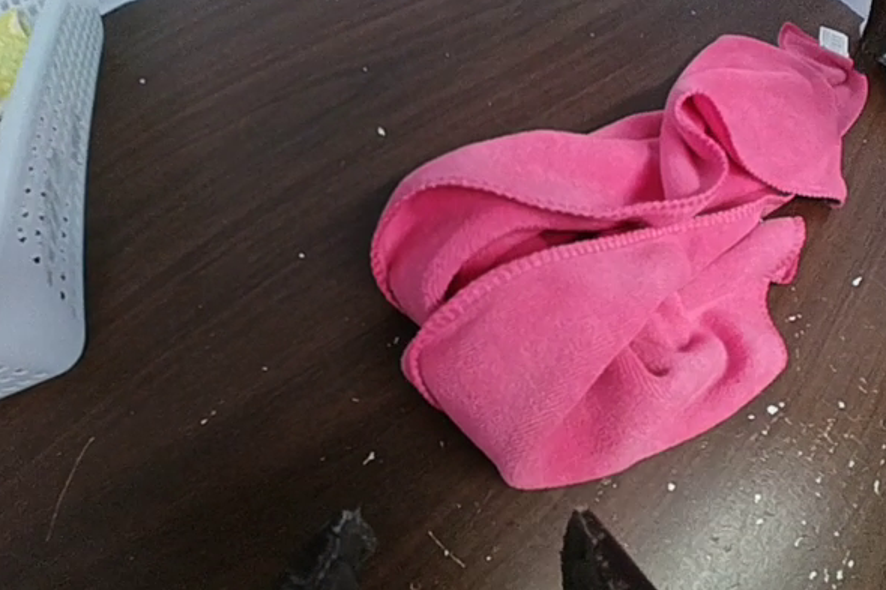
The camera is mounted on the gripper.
Query: In a straight line, how far is the white plastic basket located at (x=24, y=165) from the fingertips (cm)? Round it. Number only.
Result: 19
Query: What is the two-direction offset between the gripper axis and the towel located at (x=581, y=278) (cm)? Round it.
Result: right by 4 / up by 2
Query: Distance the end effector must still advance to come level with the towel located at (x=581, y=278) (cm)? Round it. Number only.
Result: 8
